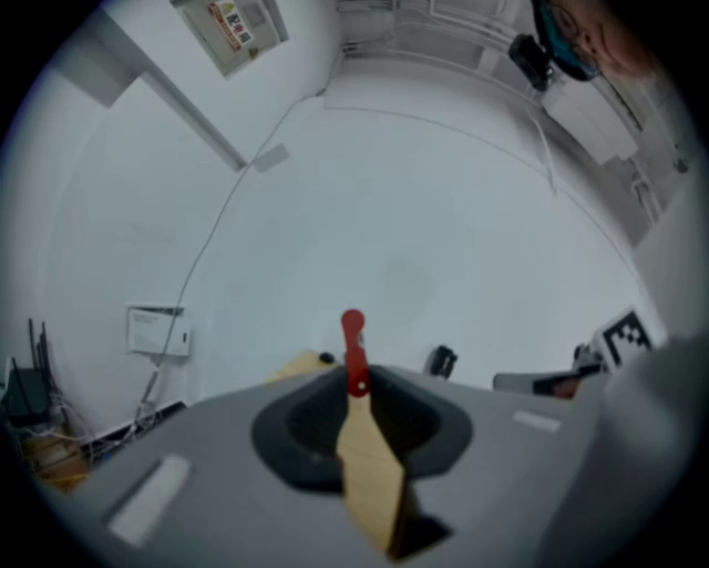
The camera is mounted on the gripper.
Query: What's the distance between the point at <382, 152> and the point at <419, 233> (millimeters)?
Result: Close to 479 millimeters.
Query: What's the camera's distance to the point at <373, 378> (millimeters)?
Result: About 95 millimeters from the camera.
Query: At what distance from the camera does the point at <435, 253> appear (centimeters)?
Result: Close to 64.8 centimeters.
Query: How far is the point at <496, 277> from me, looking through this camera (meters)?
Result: It's about 0.615 meters away.
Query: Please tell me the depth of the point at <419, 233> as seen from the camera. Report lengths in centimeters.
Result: About 66.1 centimeters.
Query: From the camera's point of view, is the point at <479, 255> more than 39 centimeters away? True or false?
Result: true
